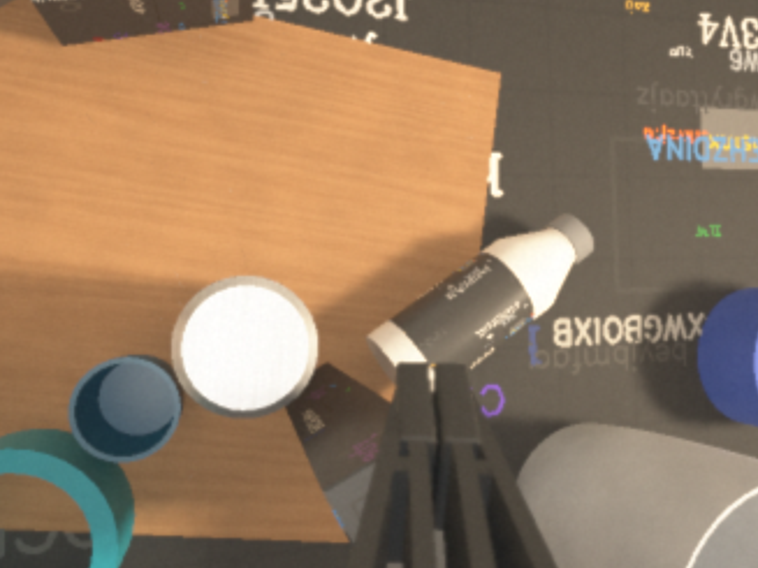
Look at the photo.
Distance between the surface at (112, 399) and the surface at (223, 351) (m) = 0.149
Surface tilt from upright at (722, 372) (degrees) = 0
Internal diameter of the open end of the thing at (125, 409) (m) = 0.045
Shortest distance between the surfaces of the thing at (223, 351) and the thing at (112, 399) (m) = 0.014
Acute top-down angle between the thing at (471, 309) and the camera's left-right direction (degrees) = 35
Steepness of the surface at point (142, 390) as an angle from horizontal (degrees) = 0
